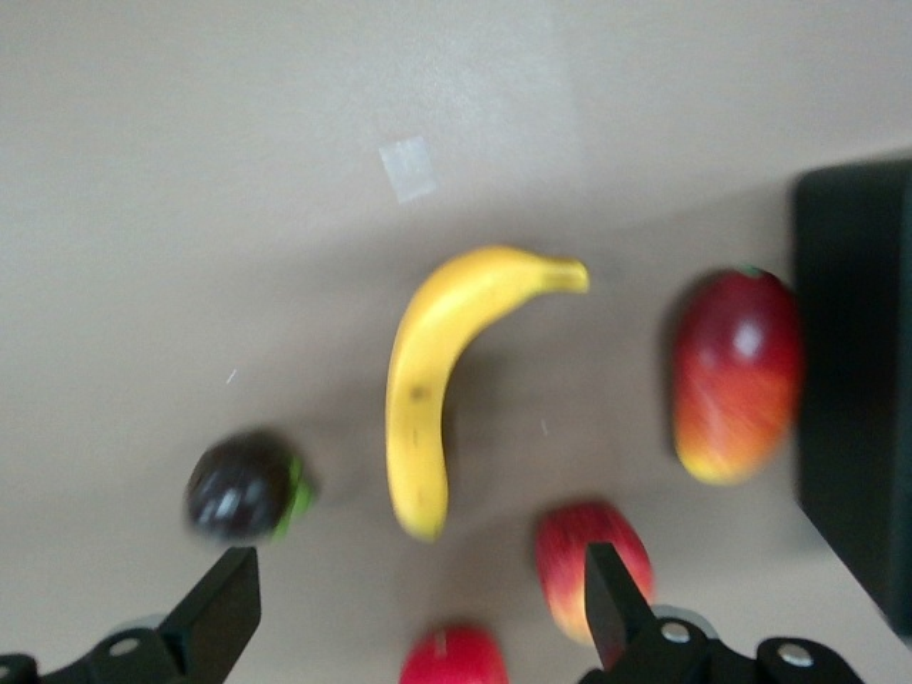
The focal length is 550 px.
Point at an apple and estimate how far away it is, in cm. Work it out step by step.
Position in the image: (458, 654)
Opposite edges: (409, 654), (499, 654)
Span in the image = 499 - 409 = 90 px
True span ≈ 6.1 cm
Depth = focal length × true span / span in the image = 550 × 6.1 / 90 = 37.3 cm
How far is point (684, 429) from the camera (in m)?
0.309
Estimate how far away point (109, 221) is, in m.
0.302
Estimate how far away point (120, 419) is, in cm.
34.0
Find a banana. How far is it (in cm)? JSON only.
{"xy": [486, 284], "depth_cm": 28.4}
